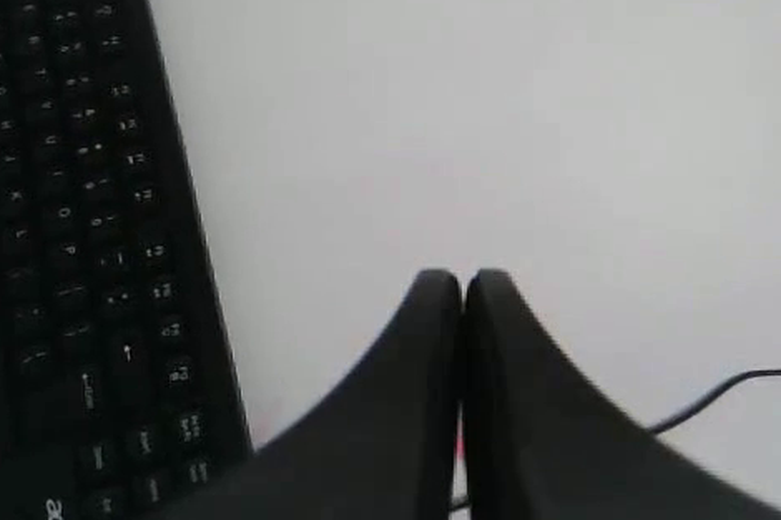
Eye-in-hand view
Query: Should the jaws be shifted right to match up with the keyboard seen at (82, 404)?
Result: no
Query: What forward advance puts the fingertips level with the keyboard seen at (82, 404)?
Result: ~190 mm
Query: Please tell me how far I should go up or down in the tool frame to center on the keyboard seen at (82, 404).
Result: 152 mm down
